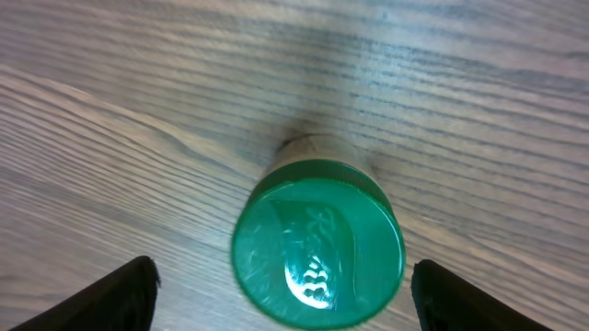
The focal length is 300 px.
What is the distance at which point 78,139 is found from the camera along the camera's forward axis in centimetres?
19.9

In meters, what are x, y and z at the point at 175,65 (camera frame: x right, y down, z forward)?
(-0.071, -0.060, 0.180)

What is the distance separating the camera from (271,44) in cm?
17.1

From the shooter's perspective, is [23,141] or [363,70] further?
[23,141]

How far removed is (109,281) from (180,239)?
0.476 ft

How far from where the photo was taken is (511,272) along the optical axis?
195 millimetres

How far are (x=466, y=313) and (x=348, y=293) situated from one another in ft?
0.17

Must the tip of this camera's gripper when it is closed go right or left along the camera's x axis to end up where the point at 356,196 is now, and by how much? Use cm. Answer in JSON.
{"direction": "right", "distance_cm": 2.3}

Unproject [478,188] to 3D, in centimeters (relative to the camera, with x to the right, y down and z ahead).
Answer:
(11.4, 1.5, 18.2)

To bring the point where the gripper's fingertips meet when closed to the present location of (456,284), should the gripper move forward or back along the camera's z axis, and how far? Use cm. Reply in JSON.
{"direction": "back", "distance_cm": 2.1}

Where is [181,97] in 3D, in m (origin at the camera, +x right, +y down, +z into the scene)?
(-0.068, -0.042, 0.185)

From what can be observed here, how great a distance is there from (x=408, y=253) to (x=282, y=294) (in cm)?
11.7

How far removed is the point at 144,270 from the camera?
8.6cm

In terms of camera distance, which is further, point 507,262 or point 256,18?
point 507,262

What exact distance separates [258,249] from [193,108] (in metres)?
0.11

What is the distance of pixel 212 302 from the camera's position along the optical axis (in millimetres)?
225

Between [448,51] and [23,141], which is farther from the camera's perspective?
[23,141]

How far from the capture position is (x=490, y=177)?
18.0 cm

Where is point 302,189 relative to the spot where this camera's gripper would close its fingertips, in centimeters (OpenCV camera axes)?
(0.4, -2.6, 1.1)

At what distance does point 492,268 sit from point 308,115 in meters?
0.16

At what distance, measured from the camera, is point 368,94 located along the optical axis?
17.4 cm

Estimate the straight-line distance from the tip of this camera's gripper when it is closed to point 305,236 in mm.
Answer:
17

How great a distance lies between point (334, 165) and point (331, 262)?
3.7 cm

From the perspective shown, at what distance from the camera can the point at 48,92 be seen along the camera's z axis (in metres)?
0.19

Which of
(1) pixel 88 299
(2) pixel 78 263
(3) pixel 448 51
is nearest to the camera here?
(1) pixel 88 299

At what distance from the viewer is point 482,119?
6.74 inches

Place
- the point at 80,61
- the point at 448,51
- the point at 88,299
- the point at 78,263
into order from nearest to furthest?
the point at 88,299
the point at 448,51
the point at 80,61
the point at 78,263
